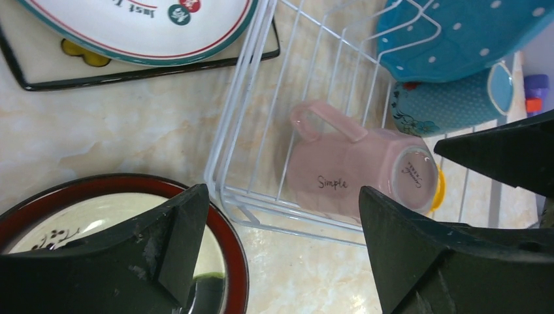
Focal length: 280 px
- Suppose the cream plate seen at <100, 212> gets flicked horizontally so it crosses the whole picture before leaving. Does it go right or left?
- Right
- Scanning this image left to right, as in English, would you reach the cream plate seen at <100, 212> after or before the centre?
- Before
